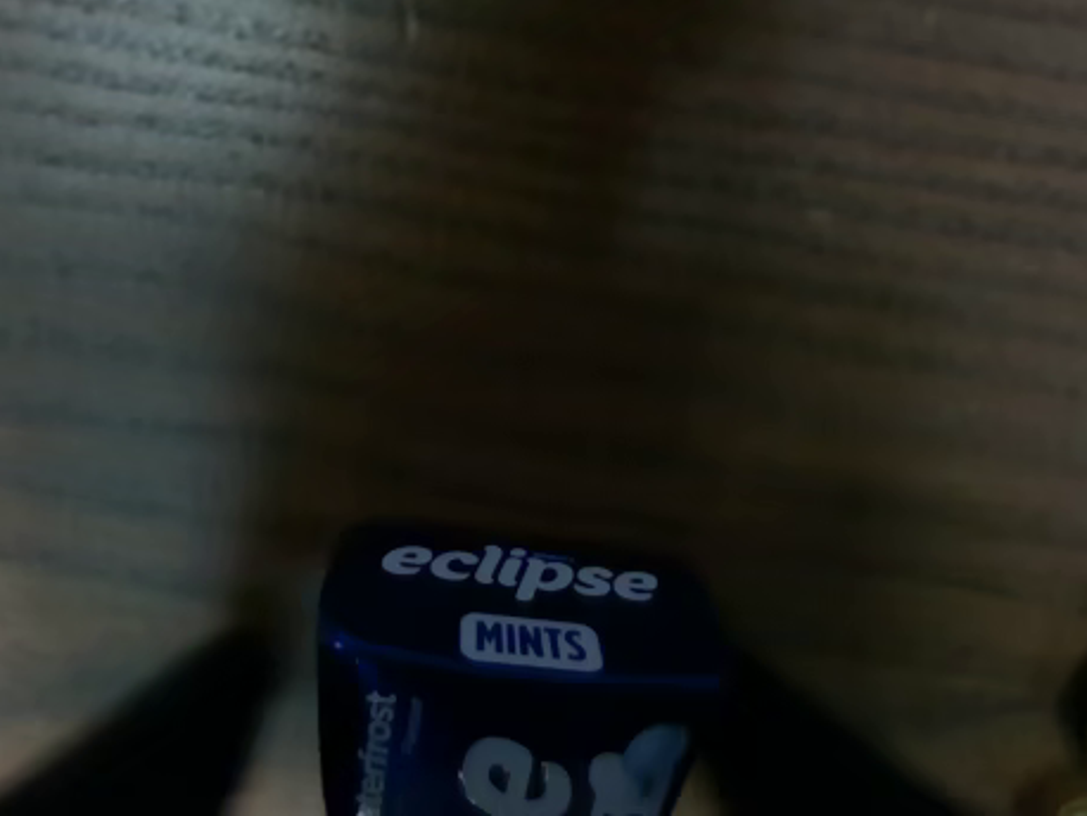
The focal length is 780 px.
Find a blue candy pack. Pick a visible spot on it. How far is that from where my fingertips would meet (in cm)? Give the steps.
Where the fingertips would meet: at (489, 635), depth ≈ 9.9 cm
Blue candy pack: at (520, 658), depth ≈ 7.0 cm
Forward = object depth − fingertip depth = 7.0 − 9.9 = -2.9 cm
Right of the fingertips ≈ 0.3 cm
Down from the fingertips ≈ -0.7 cm
Total distance = √(forward² + right² + down²) = √((-2.9)² + 0.3² + (-0.7)²) = 3.0 cm
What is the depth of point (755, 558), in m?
0.093
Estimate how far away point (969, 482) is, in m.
0.089
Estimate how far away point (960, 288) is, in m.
0.081
